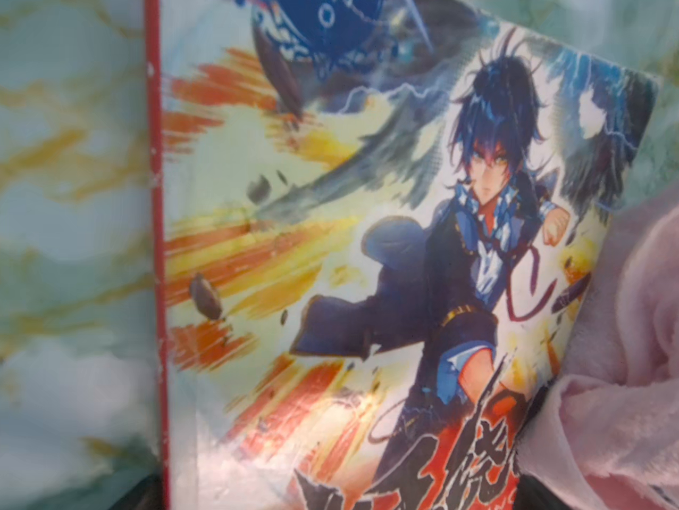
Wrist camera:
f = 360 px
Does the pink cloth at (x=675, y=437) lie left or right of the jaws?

Going by the photo, right.

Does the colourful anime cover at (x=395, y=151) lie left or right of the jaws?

Going by the photo, right.

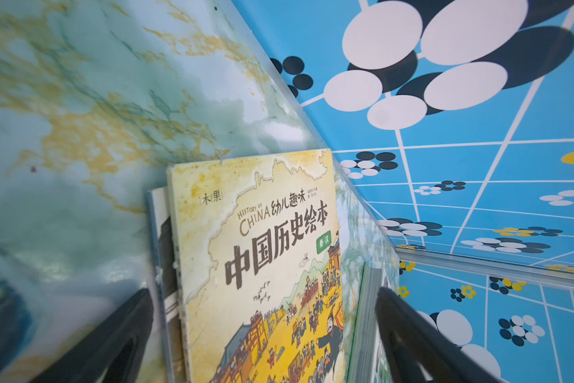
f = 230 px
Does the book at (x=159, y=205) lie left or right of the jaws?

Going by the photo, left.

